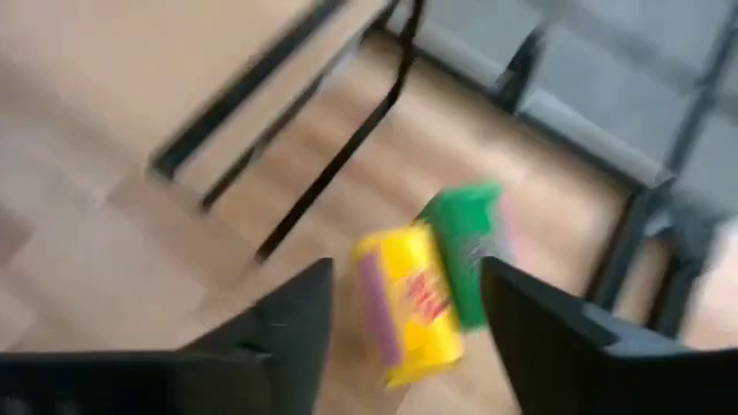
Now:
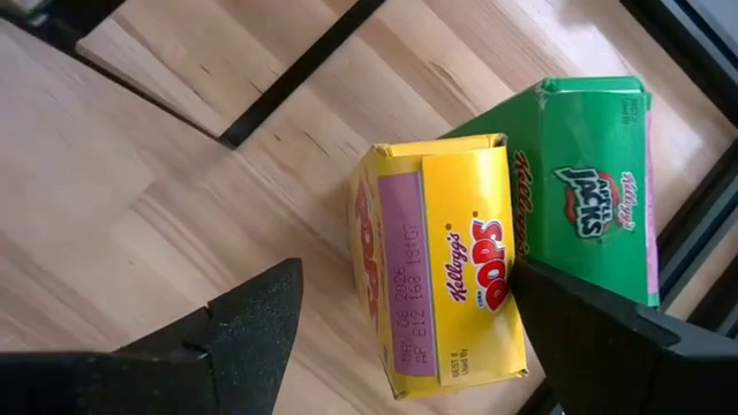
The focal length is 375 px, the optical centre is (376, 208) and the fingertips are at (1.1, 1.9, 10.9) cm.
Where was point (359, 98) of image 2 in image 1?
[347, 214]
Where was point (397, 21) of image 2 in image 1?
[367, 161]
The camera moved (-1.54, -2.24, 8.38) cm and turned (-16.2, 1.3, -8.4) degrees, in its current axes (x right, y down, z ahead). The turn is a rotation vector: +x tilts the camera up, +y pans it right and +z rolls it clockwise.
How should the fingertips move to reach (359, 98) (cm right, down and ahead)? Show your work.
Same point in image 1: (347, 214)
Lens distortion: small
Corrected for the turn = (347, 214) rotated by (16.2, -1.3, 8.4) degrees = (345, 101)
Disparity in x = 345 - 359 = -14 px
Pixels from centre = 345 - 376 = -31 px
Depth = (focal length × move right - pixels from centre × move ahead) / disparity = (375 × (-1.54) - (-31) × 8.38) / (-14) = (-577.5 - (-259.78)) / (-14) = -317.72 / (-14) = 22.7 cm
Right of the camera = (x - centre x) × depth / focal length = (359 - 376) × 22.7 / 375 = -1.0 cm
Down from the camera = (y - centre y) × depth / focal length = (98 - 208) × 22.7 / 375 = -6.7 cm
Offset = (right, down, depth) - fingertips = (-1.0, -6.7, 22.7) - (1.1, 1.9, 10.9) = (-2.1, -8.6, 11.8) cm
Between the fingers? no
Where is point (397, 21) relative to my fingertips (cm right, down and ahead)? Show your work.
Same point in image 1: (367, 161)
Lens distortion: small
Corrected for the turn = (367, 161) rotated by (16.2, -1.3, 8.4) degrees = (373, 45)
Disparity in x = 373 - 397 = -24 px
Pixels from centre = 373 - 376 = -3 px
Depth = (focal length × move right - pixels from centre × move ahead) / disparity = (375 × (-1.54) - (-3) × 8.38) / (-24) = (-577.5 - (-25.14)) / (-24) = -552.36 / (-24) = 23.0 cm
Right of the camera = (x - centre x) × depth / focal length = (397 - 376) × 23.0 / 375 = 1.3 cm
Down from the camera = (y - centre y) × depth / focal length = (21 - 208) × 23.0 / 375 = -11.5 cm
Offset = (right, down, depth) - fingertips = (1.3, -11.5, 23.0) - (1.1, 1.9, 10.9) = (0.2, -13.4, 12.1) cm
Between the fingers? no
